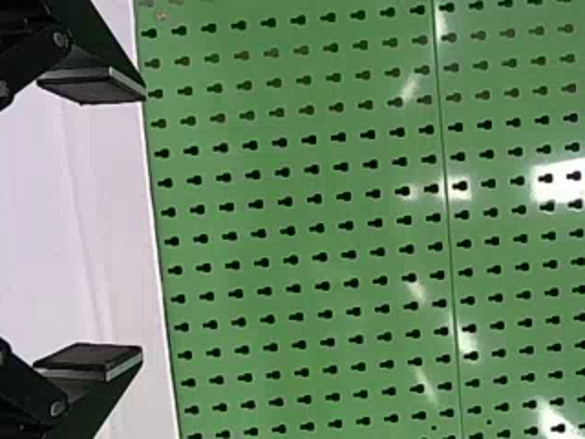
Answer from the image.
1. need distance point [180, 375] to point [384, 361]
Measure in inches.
14.8
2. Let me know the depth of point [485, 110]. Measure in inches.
26.5
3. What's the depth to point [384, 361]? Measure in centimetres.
70.8
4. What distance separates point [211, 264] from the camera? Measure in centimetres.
71.7
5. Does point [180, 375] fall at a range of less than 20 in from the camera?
No
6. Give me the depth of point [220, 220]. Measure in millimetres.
712
